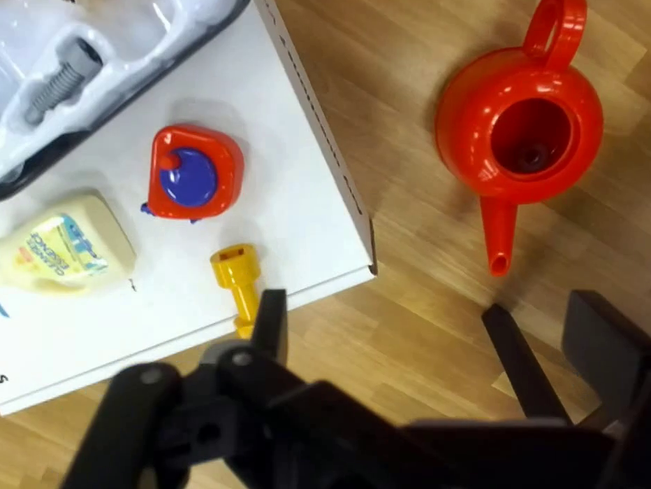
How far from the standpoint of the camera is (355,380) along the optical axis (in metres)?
0.510

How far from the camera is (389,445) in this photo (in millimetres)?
81

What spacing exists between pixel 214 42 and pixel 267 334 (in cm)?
22.2

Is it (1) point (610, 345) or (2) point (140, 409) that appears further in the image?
(1) point (610, 345)

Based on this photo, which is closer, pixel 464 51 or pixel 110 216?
pixel 110 216

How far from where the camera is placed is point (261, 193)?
1.080 ft

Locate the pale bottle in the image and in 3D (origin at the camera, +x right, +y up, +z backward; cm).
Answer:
(64, 247), at (-16.1, -0.2, -31.9)

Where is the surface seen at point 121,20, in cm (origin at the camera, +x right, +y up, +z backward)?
(-10.2, 11.2, -26.0)

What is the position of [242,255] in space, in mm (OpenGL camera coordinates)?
(-52, -7, -322)

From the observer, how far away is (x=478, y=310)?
1.551ft

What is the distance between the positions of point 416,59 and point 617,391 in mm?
320

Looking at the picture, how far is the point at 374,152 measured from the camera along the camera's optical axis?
424mm

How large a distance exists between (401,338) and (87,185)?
0.994ft

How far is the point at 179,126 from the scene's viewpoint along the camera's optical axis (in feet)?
0.965

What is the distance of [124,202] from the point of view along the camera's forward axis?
0.338m

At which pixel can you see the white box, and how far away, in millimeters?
(165,292), 363 millimeters

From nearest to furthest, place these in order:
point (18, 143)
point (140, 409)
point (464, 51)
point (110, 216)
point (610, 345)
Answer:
point (140, 409), point (610, 345), point (18, 143), point (110, 216), point (464, 51)

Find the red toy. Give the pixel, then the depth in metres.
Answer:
[195, 177], 0.296 metres

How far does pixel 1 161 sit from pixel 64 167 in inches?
2.03

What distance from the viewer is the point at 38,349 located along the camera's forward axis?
1.278 feet
